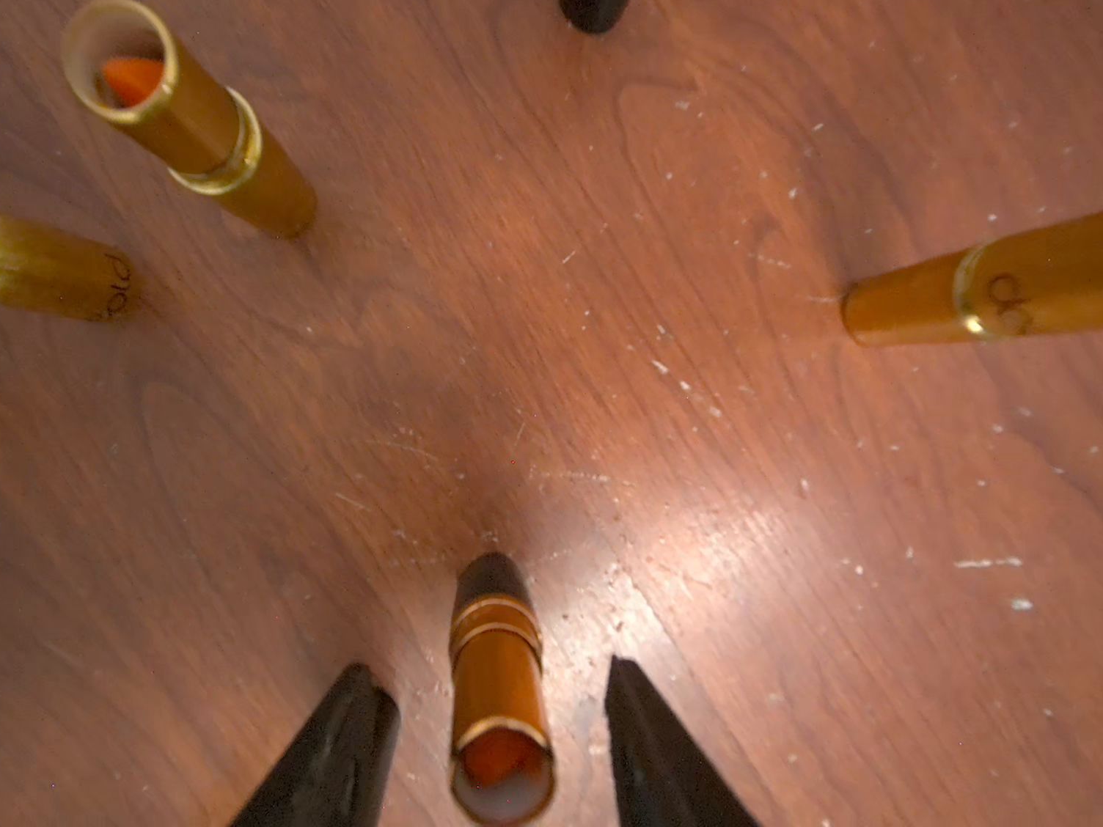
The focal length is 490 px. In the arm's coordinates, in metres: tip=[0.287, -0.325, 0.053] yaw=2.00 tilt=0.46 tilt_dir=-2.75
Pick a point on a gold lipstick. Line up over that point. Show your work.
Gold lipstick: at (195, 122)
Spot straight below the gripper: (496, 679)
Error right in the picture ≈ -0.050 m
Error up in the picture ≈ 0.094 m
Picture right, in the arm's axes = (cos(yaw), sin(yaw)) = (cos(2.00), sin(2.00)) = (-0.416, 0.909)
Picture up, in the arm's axes = (-sin(yaw), cos(yaw)) = (-0.909, -0.416)
Move = error right × picture right + error up × picture up = -0.050 × (-0.416, 0.909) + 0.094 × (-0.909, -0.416) = (-0.065, -0.085) m
Goal = tip + move = (0.287, -0.325) + (-0.065, -0.085) = (0.222, -0.410) m
Length of the move = √((-0.065)² + (-0.085)²) = 0.107 m
Lined up already (within 0.02 m)? 0.107 ≥ 0.02, so no
